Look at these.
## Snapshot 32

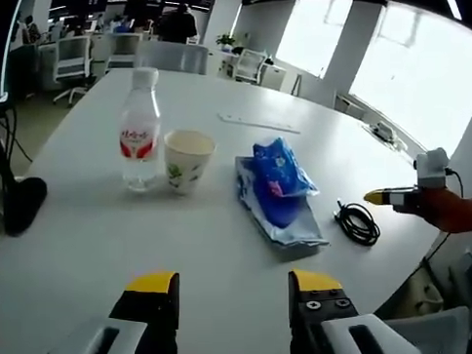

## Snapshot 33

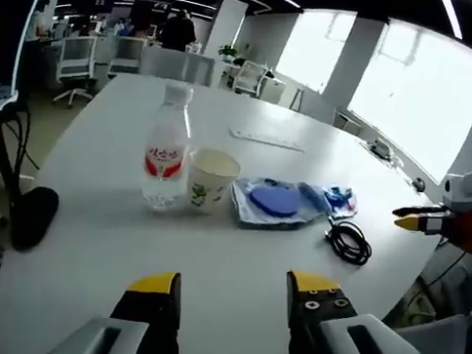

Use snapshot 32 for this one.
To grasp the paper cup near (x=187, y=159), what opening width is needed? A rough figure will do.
The paper cup near (x=187, y=159) has a width of 59 mm.
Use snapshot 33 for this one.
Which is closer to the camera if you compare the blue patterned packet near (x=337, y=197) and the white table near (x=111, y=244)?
Looking at the blue patterned packet near (x=337, y=197) and the white table near (x=111, y=244), the camera sits closer to the white table.
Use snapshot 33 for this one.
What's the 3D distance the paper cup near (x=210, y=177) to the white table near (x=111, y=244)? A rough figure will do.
The distance separating the paper cup near (x=210, y=177) and the white table near (x=111, y=244) is roughly 155 mm.
